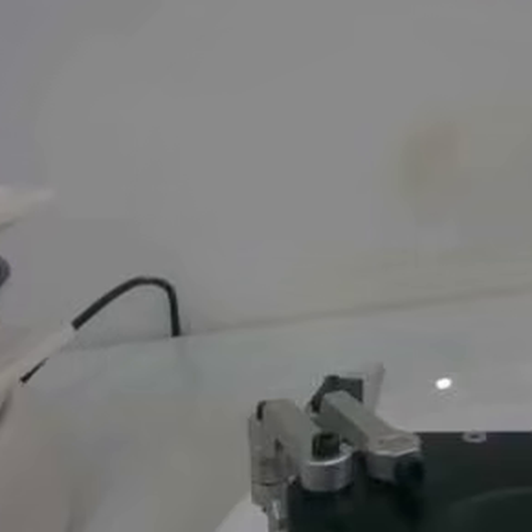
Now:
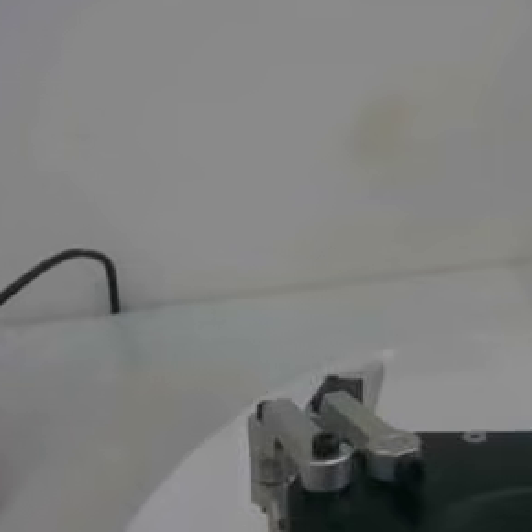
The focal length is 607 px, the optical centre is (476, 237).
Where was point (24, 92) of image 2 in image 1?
[97, 129]
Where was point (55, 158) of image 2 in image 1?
[124, 190]
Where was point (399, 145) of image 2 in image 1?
[447, 173]
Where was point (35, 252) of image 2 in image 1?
[105, 279]
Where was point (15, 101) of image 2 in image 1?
[89, 138]
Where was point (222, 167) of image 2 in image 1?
[278, 197]
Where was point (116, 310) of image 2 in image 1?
[176, 334]
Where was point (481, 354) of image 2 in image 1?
[531, 385]
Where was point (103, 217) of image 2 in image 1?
[167, 245]
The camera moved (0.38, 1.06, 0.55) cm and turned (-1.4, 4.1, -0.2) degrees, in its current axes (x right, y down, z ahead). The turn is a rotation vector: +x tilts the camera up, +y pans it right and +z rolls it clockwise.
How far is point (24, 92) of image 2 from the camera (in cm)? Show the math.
In image 1: (97, 129)
Lens distortion: too large to triangulate
Estimated depth ~ 48.0 cm
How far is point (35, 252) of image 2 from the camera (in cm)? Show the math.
In image 1: (105, 279)
Lens distortion: too large to triangulate
Estimated depth ~ 51.5 cm
